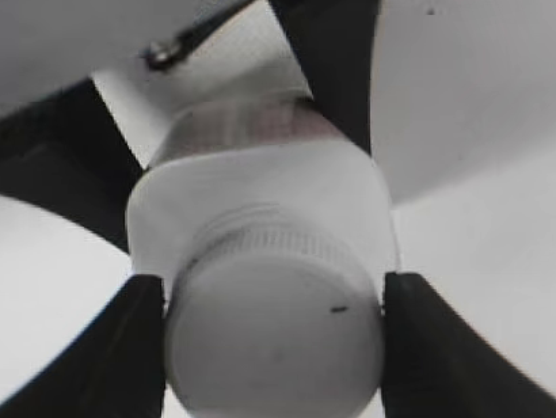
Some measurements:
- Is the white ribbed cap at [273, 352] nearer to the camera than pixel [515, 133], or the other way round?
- the white ribbed cap at [273, 352]
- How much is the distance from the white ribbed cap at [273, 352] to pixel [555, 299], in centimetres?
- 16.7 cm
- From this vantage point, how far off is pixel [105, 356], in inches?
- 3.5 in
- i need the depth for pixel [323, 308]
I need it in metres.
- 0.107 m
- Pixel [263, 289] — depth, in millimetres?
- 107 mm
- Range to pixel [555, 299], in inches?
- 9.5 in
